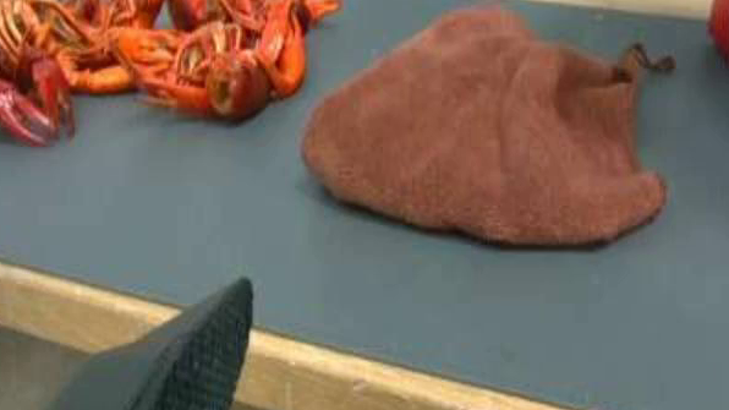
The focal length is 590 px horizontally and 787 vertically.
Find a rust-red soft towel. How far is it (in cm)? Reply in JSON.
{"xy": [488, 131], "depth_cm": 25.8}
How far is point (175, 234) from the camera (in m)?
0.25
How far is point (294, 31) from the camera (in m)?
0.38
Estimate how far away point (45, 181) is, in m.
0.28
